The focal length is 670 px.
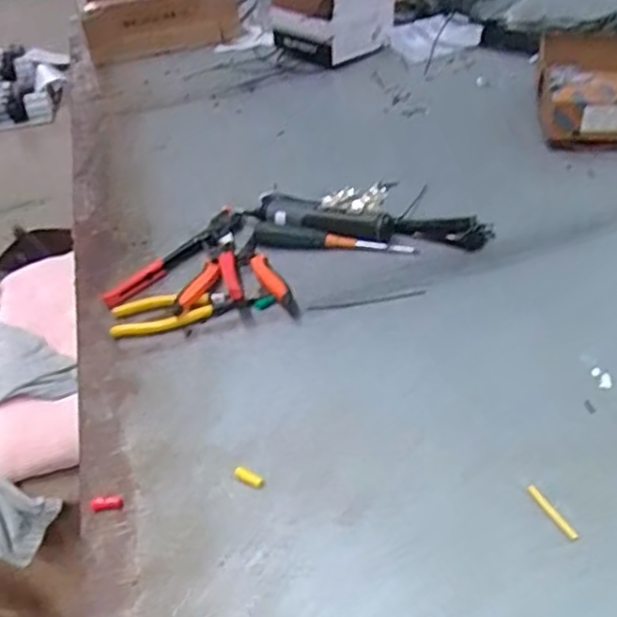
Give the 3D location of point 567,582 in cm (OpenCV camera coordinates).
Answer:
(17.3, 18.3, 43.2)

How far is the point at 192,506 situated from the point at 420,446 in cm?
18.5

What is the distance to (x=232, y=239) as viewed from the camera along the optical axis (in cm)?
76.5

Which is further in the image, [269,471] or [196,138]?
[196,138]

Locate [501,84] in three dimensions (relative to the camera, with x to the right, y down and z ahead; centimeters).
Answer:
(30.1, -34.7, 107.4)

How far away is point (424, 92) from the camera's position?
42.23 inches

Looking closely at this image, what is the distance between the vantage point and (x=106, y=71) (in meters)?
1.288

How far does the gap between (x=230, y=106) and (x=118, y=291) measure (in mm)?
472

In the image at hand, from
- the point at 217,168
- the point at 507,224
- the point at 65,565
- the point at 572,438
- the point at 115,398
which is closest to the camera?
the point at 572,438

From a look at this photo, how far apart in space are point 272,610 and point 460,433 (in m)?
0.205

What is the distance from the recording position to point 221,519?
499 mm

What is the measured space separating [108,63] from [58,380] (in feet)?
2.346

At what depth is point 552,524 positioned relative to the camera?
47.0cm

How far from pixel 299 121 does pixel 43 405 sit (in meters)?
0.547

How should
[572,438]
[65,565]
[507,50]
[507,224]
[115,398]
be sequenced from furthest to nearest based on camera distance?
1. [507,50]
2. [65,565]
3. [507,224]
4. [115,398]
5. [572,438]

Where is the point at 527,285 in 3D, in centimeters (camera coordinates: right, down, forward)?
(22.2, -2.3, 68.2)

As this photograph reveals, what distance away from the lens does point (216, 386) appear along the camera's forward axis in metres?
0.611

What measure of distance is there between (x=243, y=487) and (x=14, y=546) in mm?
378

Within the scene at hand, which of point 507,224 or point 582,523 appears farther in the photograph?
point 507,224

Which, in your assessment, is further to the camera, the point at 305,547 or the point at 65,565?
the point at 65,565

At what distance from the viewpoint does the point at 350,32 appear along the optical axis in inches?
45.30

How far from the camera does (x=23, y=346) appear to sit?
88.1 centimetres

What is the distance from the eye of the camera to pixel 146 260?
0.772 meters
